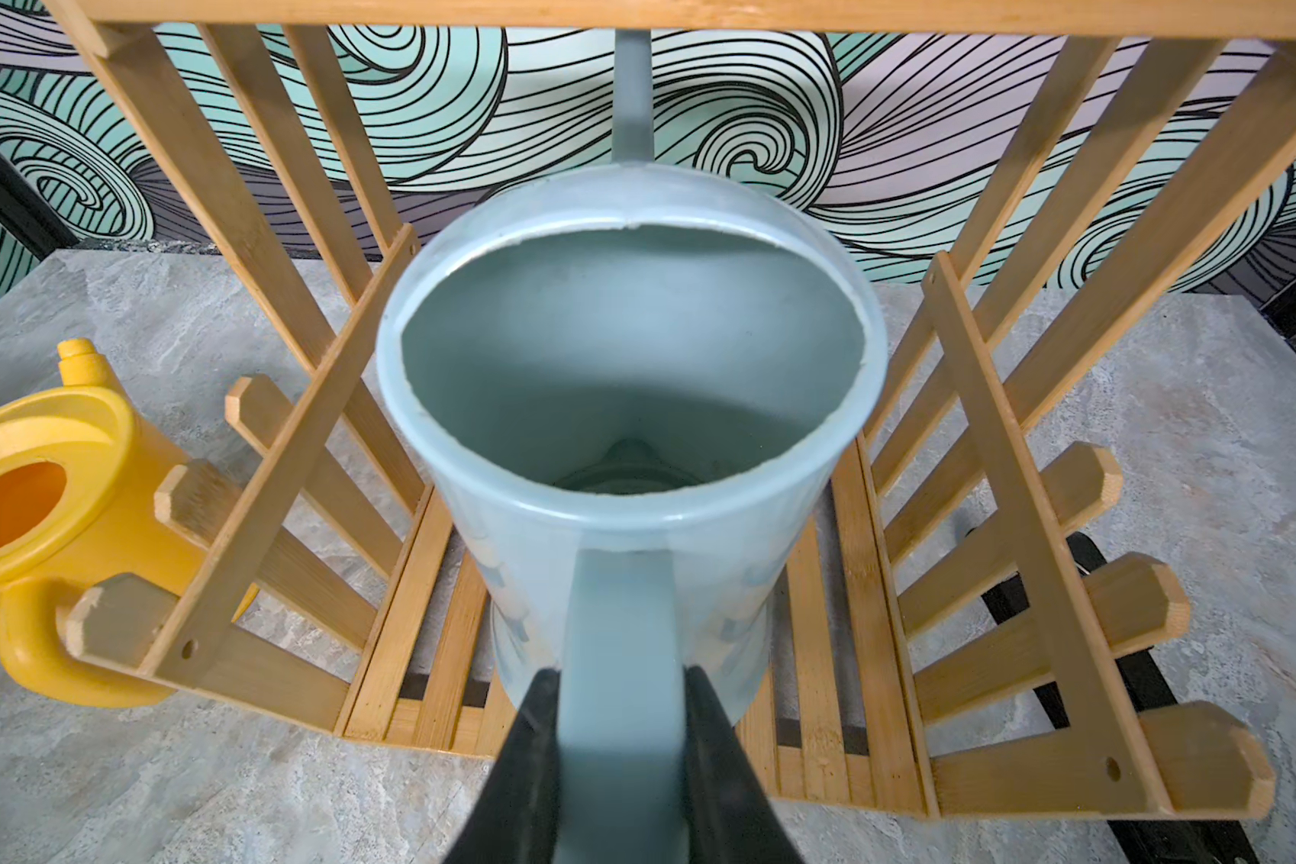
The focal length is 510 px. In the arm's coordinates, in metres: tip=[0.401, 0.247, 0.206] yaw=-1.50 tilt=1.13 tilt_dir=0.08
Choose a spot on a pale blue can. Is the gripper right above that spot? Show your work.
Pale blue can: at (627, 519)
Where the gripper would land: (614, 693)
Error right in the image: about 0.003 m
Error up in the image: about 0.024 m
Image right, in the arm's axes = (cos(yaw), sin(yaw)) = (cos(-1.50), sin(-1.50)) = (0.071, -0.997)
Image up, in the arm's axes = (-sin(yaw), cos(yaw)) = (0.997, 0.071)
Move = error right * image right + error up * image up = 0.003 * (0.071, -0.997) + 0.024 * (0.997, 0.071) = (0.024, -0.001) m
Goal = tip + move = (0.401, 0.247) + (0.024, -0.001) = (0.425, 0.246) m
Length of the move = sqrt(0.024^2 + (-0.001)^2) = 0.024 m
Lined up (within 0.02 m)? 0.024 >= 0.02, so no
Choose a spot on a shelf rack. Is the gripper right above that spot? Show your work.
Shelf rack: at (378, 685)
Where the gripper would land: (614, 693)
Error right in the image: about -0.125 m
Error up in the image: about 0.037 m
Image right, in the arm's axes = (cos(yaw), sin(yaw)) = (cos(-1.50), sin(-1.50)) = (0.071, -0.997)
Image up, in the arm's axes = (-sin(yaw), cos(yaw)) = (0.997, 0.071)
Move = error right * image right + error up * image up = -0.125 * (0.071, -0.997) + 0.037 * (0.997, 0.071) = (0.028, 0.127) m
Goal = tip + move = (0.401, 0.247) + (0.028, 0.127) = (0.429, 0.374) m
Length of the move = sqrt(0.028^2 + 0.127^2) = 0.130 m
Lined up (within 0.02 m)? 0.130 >= 0.02, so no
